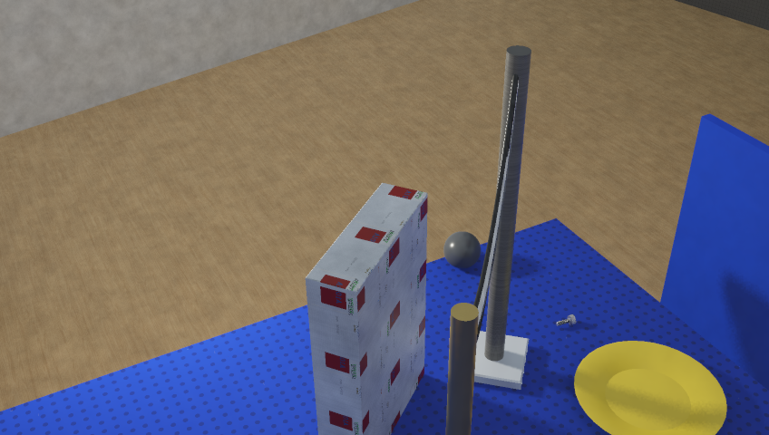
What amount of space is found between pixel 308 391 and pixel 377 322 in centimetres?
25.0

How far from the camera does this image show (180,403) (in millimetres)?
1102

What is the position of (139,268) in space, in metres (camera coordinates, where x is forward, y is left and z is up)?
(2.817, 0.799, -0.167)

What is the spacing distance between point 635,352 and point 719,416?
0.449 ft

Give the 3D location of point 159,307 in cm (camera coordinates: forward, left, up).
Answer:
(265.6, 69.2, -27.7)

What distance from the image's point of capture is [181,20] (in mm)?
3847

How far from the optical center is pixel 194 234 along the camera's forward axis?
9.743ft

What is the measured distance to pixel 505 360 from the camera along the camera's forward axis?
3.731 ft

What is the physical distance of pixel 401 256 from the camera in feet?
3.079

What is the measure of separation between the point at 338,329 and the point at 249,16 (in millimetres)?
3419

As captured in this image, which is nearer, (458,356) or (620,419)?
(458,356)

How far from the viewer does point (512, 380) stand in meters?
1.108

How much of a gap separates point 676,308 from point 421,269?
0.868 meters

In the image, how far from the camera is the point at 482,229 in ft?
9.742

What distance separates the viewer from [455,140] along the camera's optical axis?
3.477 meters

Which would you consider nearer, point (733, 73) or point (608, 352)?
point (608, 352)

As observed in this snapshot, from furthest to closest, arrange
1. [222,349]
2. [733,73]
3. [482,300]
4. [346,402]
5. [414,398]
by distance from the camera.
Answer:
[733,73], [222,349], [414,398], [346,402], [482,300]

